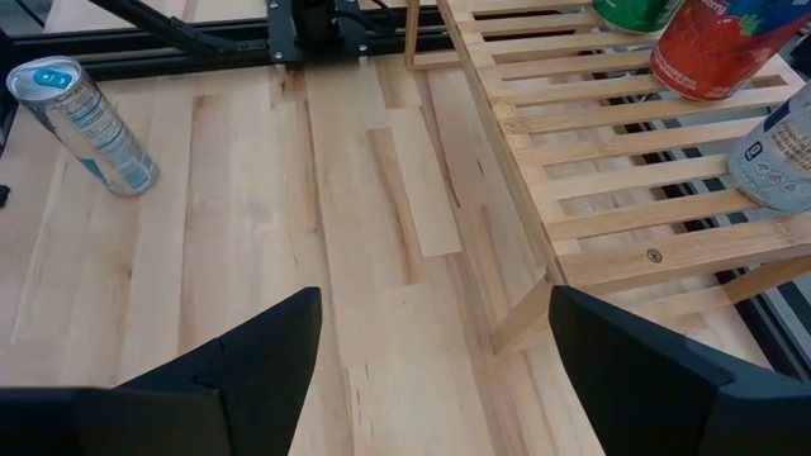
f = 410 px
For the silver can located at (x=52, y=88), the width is 5.2 cm.
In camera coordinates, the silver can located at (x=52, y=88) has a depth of 31.6 cm.
